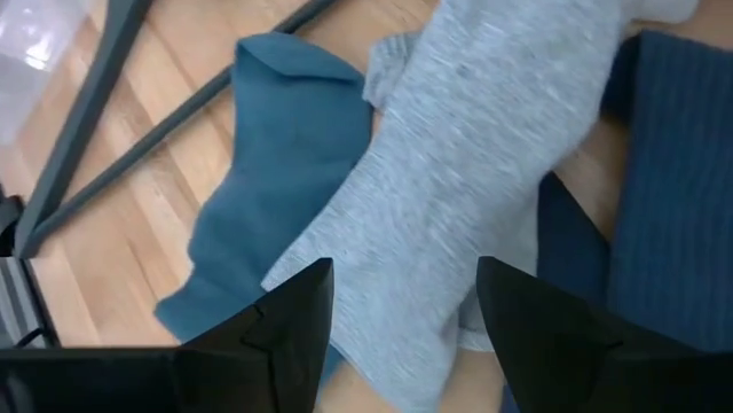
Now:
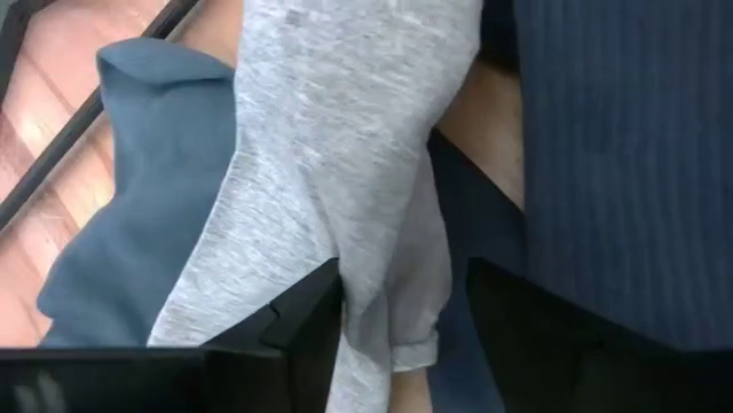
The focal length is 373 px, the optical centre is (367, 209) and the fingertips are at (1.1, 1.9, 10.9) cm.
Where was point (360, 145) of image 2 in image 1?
[496, 179]
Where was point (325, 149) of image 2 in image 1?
[466, 174]
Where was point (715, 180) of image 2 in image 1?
out of view
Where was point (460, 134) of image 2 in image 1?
[572, 181]
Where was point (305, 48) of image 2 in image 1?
[466, 95]
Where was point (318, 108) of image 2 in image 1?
[469, 143]
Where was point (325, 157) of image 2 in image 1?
[464, 180]
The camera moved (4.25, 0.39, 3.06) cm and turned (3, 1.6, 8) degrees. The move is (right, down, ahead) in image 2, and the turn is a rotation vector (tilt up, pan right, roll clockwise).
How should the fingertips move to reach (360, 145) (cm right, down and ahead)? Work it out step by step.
Same point in image 1: (496, 179)
Lens distortion: small
Without the rotation = (496, 179) rotated by (-3, -1.6, -8) degrees = (480, 182)
Disparity in x = 480 − 360 = 120 px
Pixels from centre = 480 − 367 = 113 px
Depth = (focal length × move right − pixels from centre × move ahead) ÷ disparity = (373 × 4.25 − 113 × 3.06) ÷ 120 = (1585.25 − 345.78) ÷ 120 = 1239.47 ÷ 120 = 10.3 cm
Right of the camera = (x − centre x) × depth ÷ focal length = (360 − 367) × 10.3 ÷ 373 = -0.2 cm
Down from the camera = (y − centre y) × depth ÷ focal length = (145 − 209) × 10.3 ÷ 373 = -1.8 cm
Offset = (right, down, depth) − fingertips = (-0.2, -1.8, 10.3) − (1.1, 1.9, 10.9) = (-1.3, -3.7, -0.6) cm
Would closing now pinch that exact spot? no
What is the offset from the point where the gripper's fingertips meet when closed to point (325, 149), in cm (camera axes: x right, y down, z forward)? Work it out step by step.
Same point in image 1: (466, 174)
Lens distortion: small
Without the rotation = (466, 174) rotated by (-3, -1.6, -8) degrees = (450, 181)
Disparity in x = 450 − 325 = 125 px
Pixels from centre = 450 − 367 = 83 px
Depth = (focal length × move right − pixels from centre × move ahead) ÷ disparity = (373 × 4.25 − 83 × 3.06) ÷ 125 = (1585.25 − 253.98) ÷ 125 = 1331.27 ÷ 125 = 10.7 cm
Right of the camera = (x − centre x) × depth ÷ focal length = (325 − 367) × 10.7 ÷ 373 = -1.2 cm
Down from the camera = (y − centre y) × depth ÷ focal length = (149 − 209) × 10.7 ÷ 373 = -1.7 cm
Offset = (right, down, depth) − fingertips = (-1.2, -1.7, 10.7) − (1.1, 1.9, 10.9) = (-2.3, -3.6, -0.2) cm
Would closing now pinch that exact spot? no
